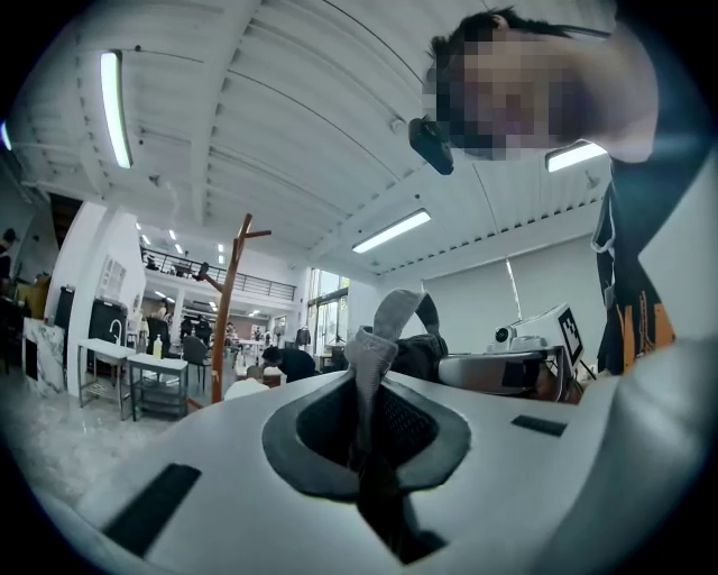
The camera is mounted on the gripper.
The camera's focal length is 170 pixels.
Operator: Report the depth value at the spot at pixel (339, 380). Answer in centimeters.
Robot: 8.9 cm
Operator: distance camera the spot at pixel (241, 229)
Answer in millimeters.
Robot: 534 mm
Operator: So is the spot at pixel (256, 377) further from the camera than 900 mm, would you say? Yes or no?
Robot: yes
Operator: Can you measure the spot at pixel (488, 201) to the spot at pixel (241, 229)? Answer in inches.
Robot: 101.6 in
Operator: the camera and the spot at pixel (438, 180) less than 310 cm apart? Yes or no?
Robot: yes
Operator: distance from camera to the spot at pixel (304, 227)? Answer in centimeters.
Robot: 247.9 cm
